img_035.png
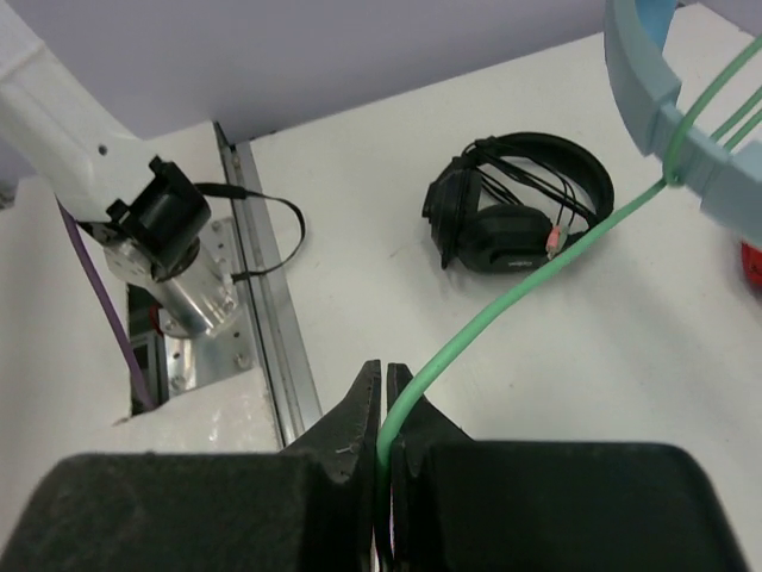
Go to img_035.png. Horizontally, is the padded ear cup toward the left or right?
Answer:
right
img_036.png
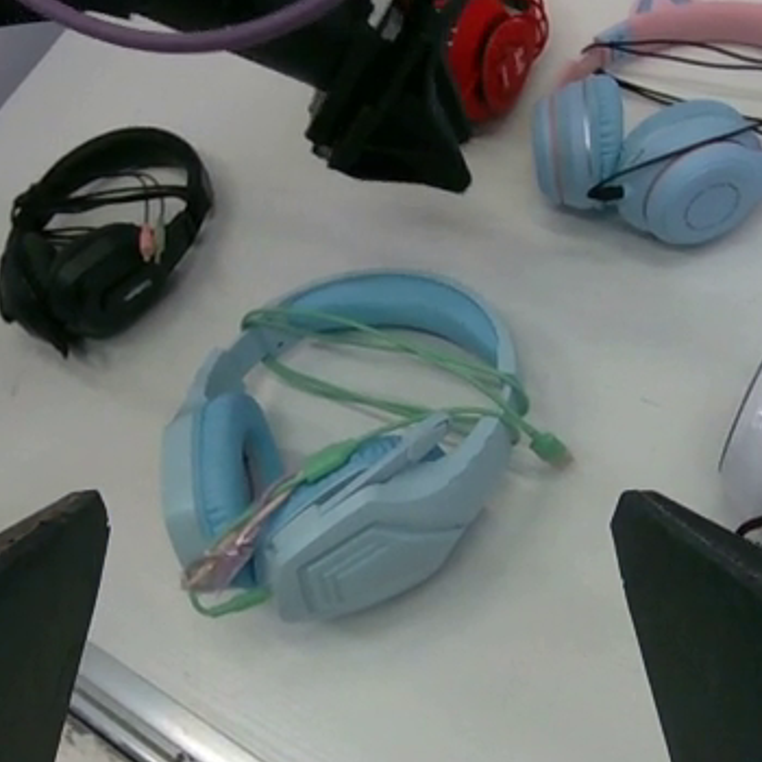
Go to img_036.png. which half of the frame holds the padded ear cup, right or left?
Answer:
right
